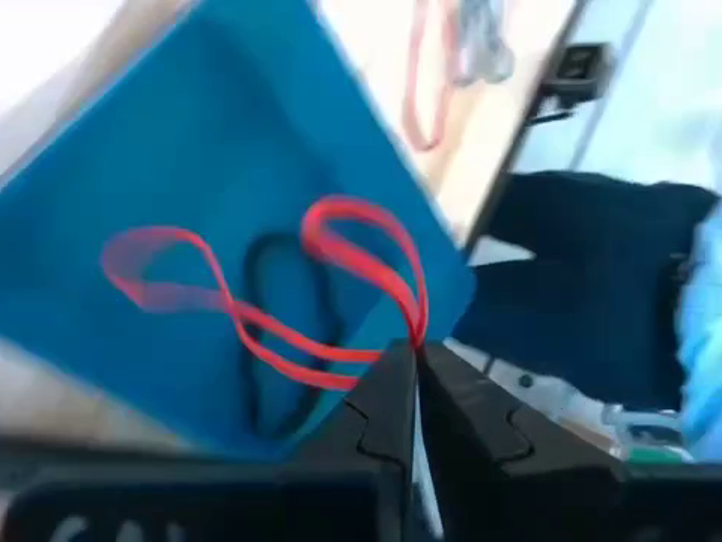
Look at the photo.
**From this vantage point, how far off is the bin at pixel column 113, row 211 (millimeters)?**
Approx. 240 mm

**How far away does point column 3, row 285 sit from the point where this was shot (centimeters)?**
Approx. 21.7 cm

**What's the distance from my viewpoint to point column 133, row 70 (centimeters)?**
Approx. 23.0 cm

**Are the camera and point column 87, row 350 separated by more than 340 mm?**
No

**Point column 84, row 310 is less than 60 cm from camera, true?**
Yes

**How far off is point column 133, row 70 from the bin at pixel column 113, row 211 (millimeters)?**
Approx. 67 mm

